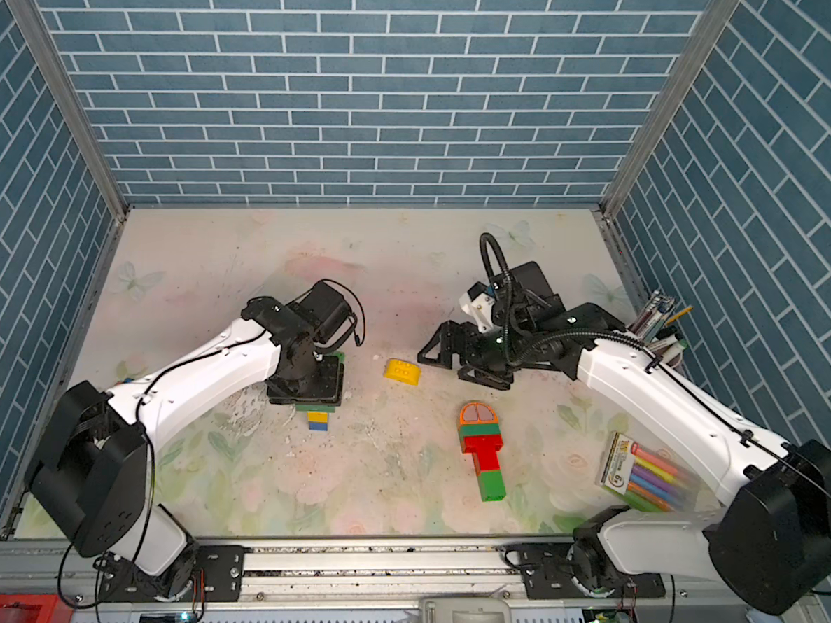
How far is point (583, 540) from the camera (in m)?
0.678
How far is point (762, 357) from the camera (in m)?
0.825
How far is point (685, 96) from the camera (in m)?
1.012
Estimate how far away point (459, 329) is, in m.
0.735
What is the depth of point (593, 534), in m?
0.657
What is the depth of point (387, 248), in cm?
116.3
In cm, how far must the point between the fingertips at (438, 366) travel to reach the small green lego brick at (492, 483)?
21.4
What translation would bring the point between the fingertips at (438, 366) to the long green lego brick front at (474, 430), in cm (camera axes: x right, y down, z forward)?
7.3, 12.3, 6.8
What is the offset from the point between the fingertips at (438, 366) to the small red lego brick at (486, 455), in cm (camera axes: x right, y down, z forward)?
8.7, 15.5, 4.0
